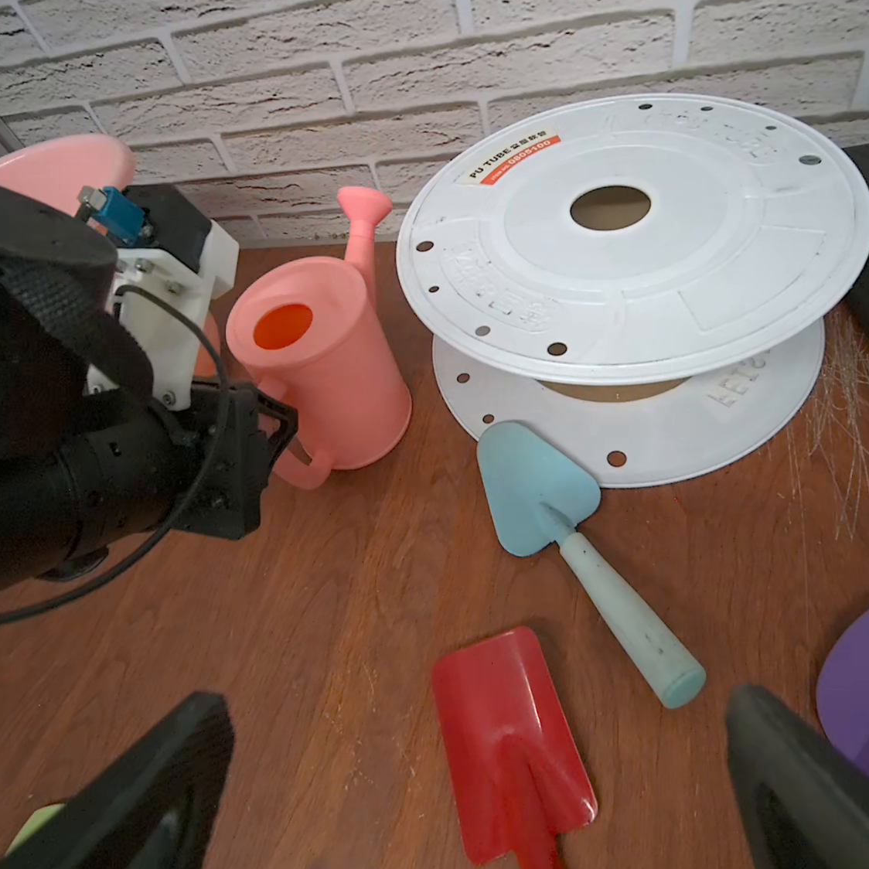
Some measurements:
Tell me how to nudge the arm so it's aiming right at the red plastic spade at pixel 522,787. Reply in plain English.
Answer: Move 1.9 cm right and 18.3 cm down.
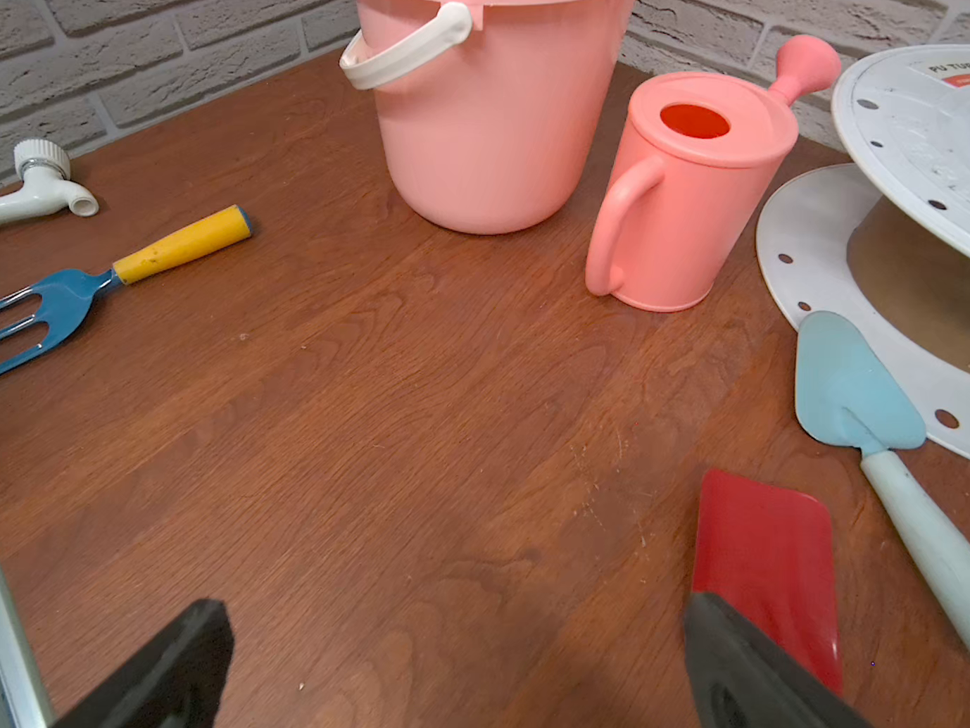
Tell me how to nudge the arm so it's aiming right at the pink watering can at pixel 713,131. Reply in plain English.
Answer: Move 15.2 cm right and 7.3 cm up.
